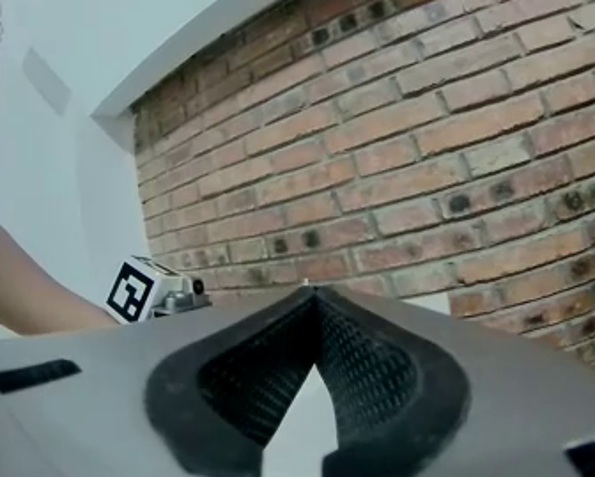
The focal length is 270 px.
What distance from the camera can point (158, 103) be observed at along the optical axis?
29.01 inches

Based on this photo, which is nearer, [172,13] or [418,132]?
[418,132]

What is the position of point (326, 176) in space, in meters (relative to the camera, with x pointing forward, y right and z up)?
(0.513, 0.057, 0.120)

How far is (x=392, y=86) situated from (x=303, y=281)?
1.426 ft

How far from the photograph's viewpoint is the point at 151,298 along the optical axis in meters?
0.261

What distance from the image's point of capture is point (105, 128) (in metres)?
0.752

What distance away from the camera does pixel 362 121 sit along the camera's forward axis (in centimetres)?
45.7

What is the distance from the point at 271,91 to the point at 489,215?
0.511 m

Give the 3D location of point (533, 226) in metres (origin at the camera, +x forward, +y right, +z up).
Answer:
(0.355, 0.390, -0.003)

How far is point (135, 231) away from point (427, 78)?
3.034ft

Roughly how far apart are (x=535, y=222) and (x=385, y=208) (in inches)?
10.47

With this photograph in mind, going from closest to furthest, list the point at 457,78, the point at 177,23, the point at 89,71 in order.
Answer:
the point at 457,78 < the point at 177,23 < the point at 89,71

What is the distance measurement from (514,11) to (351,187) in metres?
0.464

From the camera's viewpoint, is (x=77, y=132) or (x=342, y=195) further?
(x=77, y=132)

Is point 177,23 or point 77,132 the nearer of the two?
point 177,23

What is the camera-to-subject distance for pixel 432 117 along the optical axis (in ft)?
1.295

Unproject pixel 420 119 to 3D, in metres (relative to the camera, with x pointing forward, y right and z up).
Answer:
(0.406, 0.218, 0.201)

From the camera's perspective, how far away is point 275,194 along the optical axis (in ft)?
1.898

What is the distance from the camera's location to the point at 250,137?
584 mm

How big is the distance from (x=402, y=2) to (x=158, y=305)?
0.627 metres

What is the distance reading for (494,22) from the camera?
0.964 ft

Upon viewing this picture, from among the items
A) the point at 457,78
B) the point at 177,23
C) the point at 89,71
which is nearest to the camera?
the point at 457,78

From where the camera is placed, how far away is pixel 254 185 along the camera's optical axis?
0.602m
